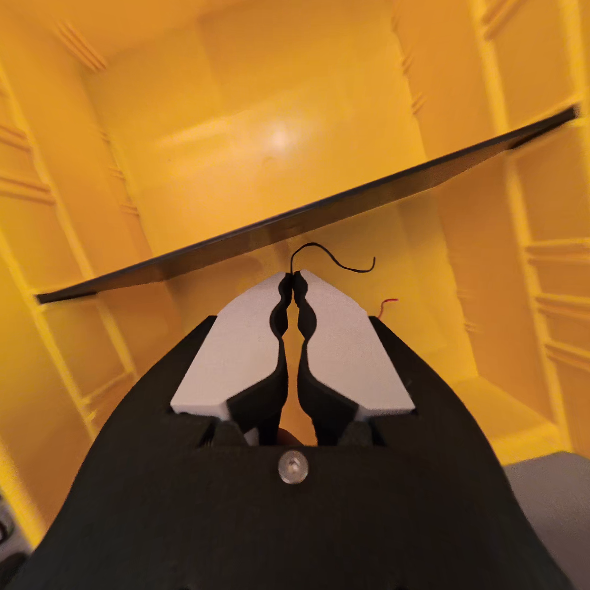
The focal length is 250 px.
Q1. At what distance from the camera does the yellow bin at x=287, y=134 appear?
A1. About 15 cm.

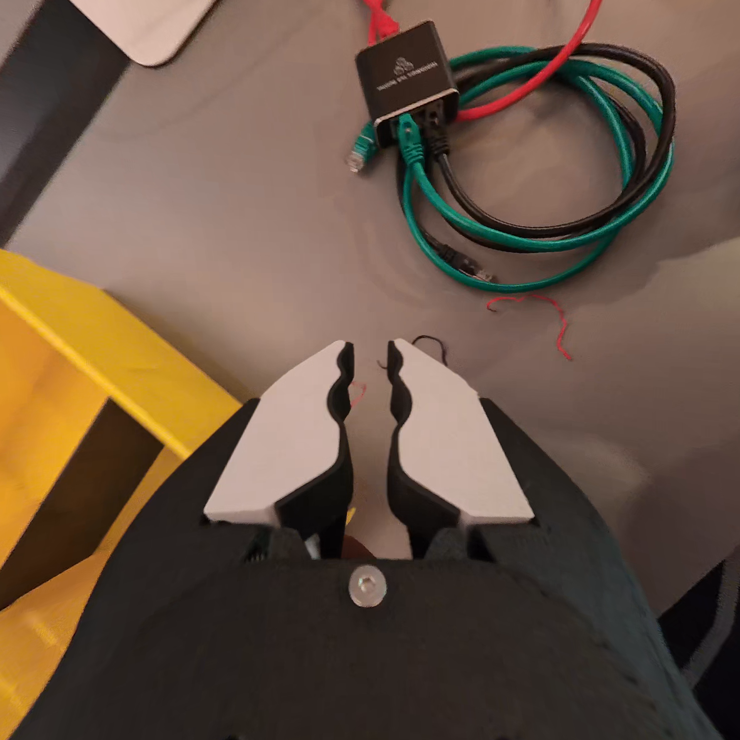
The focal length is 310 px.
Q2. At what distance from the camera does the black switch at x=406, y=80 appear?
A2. About 19 cm.

